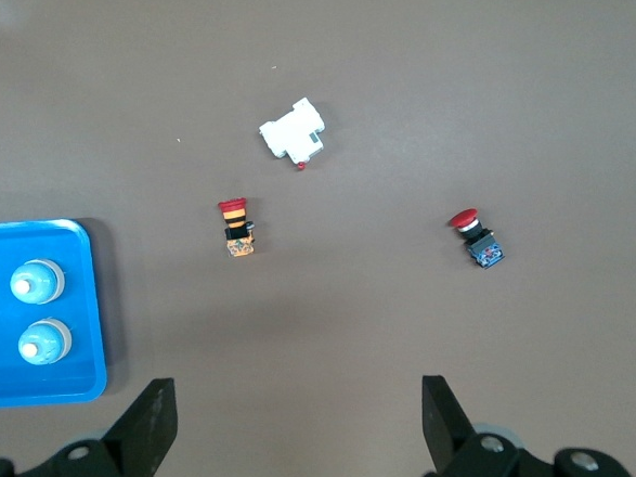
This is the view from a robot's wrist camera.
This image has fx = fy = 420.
How far from the camera would you say point (575, 401) is?
[a] 137.1 cm [b] 59.9 cm [c] 207.3 cm [d] 90.6 cm
=> [b] 59.9 cm
Camera-to-point (244, 94) range?
[a] 57.6 cm [b] 86.9 cm [c] 131.1 cm
=> [a] 57.6 cm
Tell me how far into the scene point (2, 23) sits, measured from the camera.
[a] 148.3 cm [b] 236.9 cm [c] 92.8 cm [d] 58.1 cm
=> [d] 58.1 cm
Say how far point (505, 218) is from point (244, 94).
[a] 40.0 cm [b] 62.2 cm
=> [a] 40.0 cm
Distance between point (575, 401) and point (479, 445) please
[a] 122.8 cm [b] 44.6 cm [c] 62.5 cm [d] 87.6 cm
=> [c] 62.5 cm
Of point (298, 95) and point (614, 466), which sits deeper in the scene?
[a] point (298, 95) [b] point (614, 466)
=> [a] point (298, 95)
Depth reading at point (505, 218)?
[a] 98.6 cm [b] 57.5 cm
=> [b] 57.5 cm
